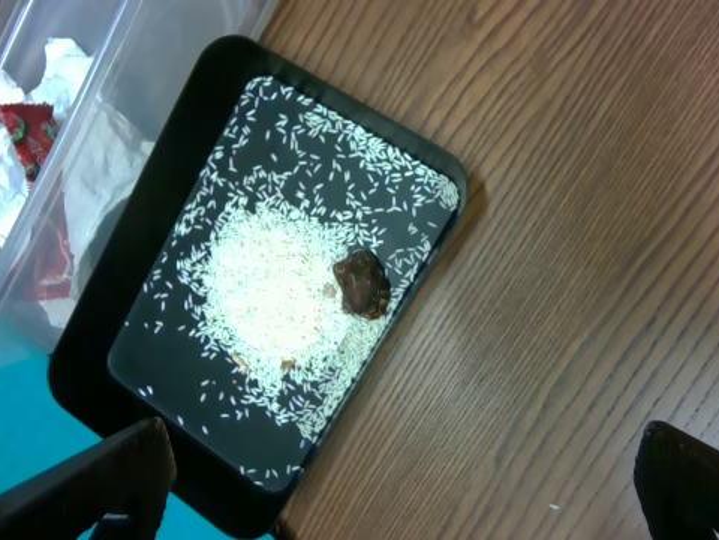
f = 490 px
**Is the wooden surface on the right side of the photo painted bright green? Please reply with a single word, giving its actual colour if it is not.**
Brown.

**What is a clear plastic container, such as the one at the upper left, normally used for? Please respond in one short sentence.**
It is normally used for storing or holding items.

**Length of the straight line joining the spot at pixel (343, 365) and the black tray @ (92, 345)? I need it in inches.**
About 7.2 inches.

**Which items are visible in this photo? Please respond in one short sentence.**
A tray holding white grains and a dark brown lump, a clear plastic container with red and white items inside, a wooden surface, a bright blue area and parts of the gripper are visible.

